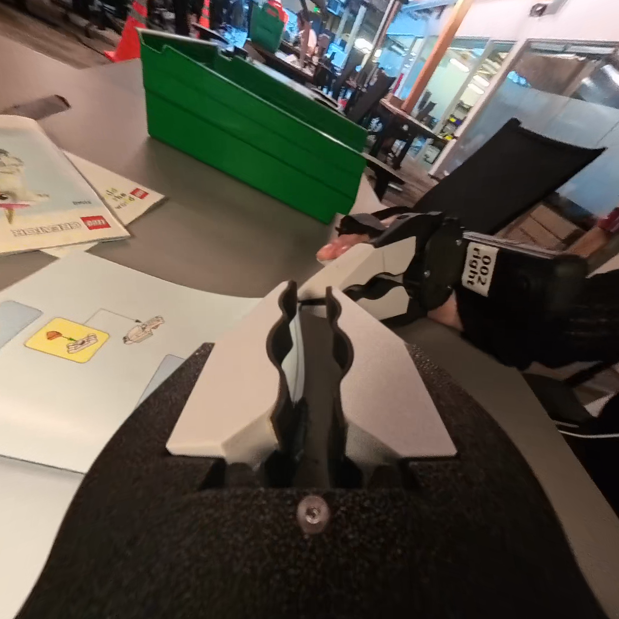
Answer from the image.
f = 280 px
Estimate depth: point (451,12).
About 467.1 centimetres from the camera.
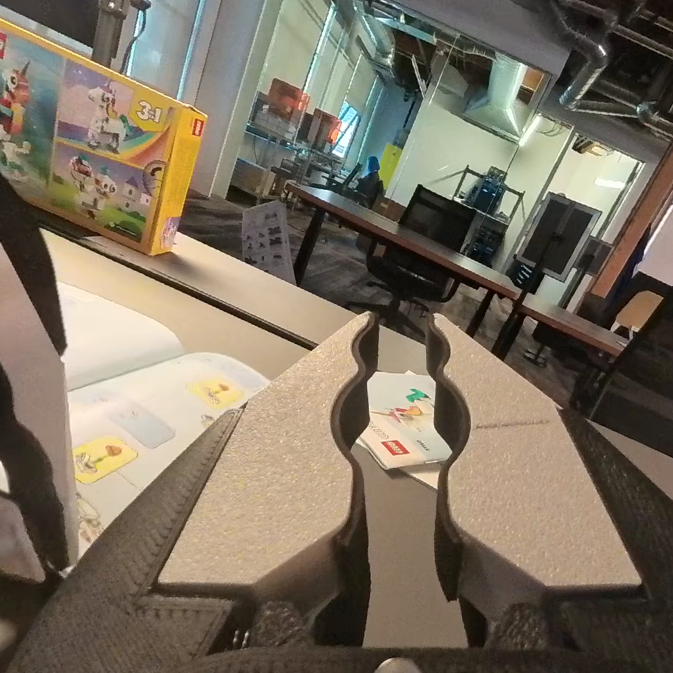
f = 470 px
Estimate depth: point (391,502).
About 25.9 centimetres from the camera.
